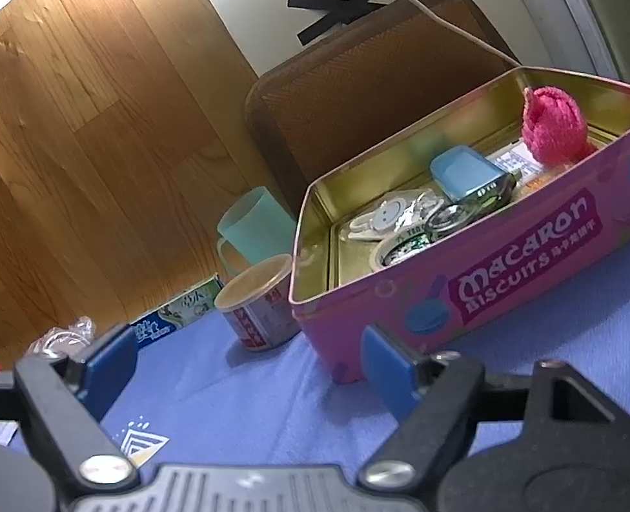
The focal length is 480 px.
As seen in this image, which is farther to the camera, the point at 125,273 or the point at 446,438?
the point at 125,273

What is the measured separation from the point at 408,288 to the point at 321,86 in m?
0.396

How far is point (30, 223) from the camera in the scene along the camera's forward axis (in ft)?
2.166

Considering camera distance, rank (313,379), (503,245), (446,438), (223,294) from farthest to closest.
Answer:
(223,294) → (313,379) → (503,245) → (446,438)

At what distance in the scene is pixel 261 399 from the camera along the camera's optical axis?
0.360 metres

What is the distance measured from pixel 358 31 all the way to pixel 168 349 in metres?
0.480

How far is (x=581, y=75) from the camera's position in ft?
1.220

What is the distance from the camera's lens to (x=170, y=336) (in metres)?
0.612

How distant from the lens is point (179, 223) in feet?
2.231

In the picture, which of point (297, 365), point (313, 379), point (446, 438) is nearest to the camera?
point (446, 438)

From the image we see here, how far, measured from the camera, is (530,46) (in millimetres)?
635

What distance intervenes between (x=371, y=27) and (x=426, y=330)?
45.1cm

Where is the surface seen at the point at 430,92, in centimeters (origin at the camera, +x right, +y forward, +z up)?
(15.8, 60.2, 21.2)

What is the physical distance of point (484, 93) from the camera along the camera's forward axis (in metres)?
0.532

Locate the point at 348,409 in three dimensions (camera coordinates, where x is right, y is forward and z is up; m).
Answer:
(0.024, 0.300, -0.099)

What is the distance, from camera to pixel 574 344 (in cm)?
24.2

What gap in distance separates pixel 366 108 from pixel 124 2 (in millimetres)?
366

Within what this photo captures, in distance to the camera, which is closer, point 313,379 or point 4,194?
point 313,379

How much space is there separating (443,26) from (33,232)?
681 mm

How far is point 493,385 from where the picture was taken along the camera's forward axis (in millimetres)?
95

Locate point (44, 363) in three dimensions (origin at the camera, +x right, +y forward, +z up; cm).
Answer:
(-5.4, 8.6, -2.3)

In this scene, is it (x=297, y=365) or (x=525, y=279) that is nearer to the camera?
(x=525, y=279)

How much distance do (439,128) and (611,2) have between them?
0.321 metres
